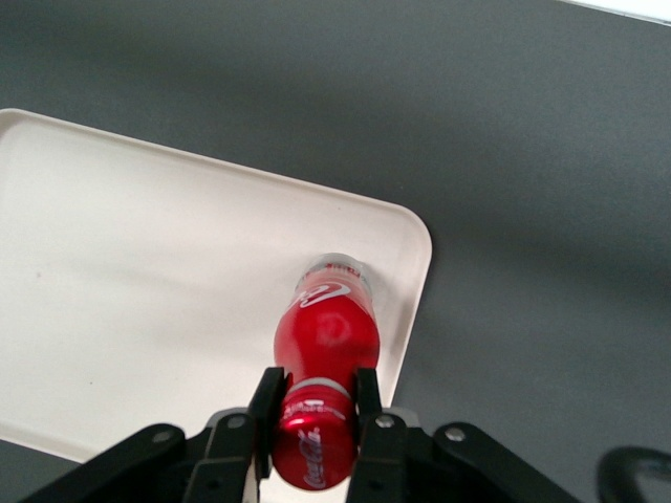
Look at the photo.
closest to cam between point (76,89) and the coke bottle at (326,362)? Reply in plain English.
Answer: The coke bottle at (326,362) is closer to the camera.
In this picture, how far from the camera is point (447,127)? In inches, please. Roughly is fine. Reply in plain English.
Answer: 12 inches.
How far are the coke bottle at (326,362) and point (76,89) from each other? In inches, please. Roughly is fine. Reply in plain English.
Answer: It comes to 13 inches.
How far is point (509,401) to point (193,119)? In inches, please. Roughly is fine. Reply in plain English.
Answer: My estimate is 13 inches.
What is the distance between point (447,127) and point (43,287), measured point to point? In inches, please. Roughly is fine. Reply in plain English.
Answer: approx 14 inches
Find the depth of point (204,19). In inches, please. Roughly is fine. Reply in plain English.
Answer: Around 13 inches.
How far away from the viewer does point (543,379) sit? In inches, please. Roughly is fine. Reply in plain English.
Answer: Roughly 12 inches.
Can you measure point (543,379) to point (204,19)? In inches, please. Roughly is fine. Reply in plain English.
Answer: Estimated: 15 inches.
